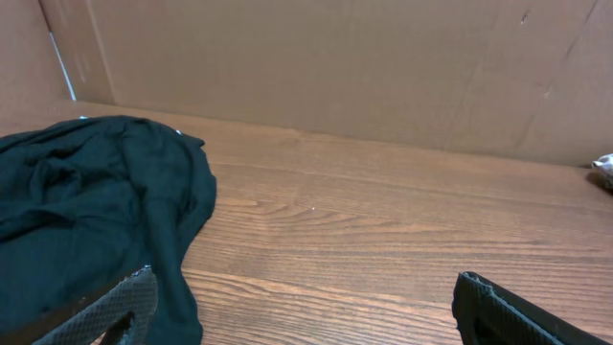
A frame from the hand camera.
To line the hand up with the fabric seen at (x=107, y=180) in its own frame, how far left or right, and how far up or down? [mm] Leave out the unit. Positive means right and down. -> [-222, 86]
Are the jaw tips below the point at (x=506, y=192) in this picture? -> yes
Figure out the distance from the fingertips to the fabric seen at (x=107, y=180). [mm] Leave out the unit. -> 333
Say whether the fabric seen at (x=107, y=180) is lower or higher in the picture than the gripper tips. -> higher
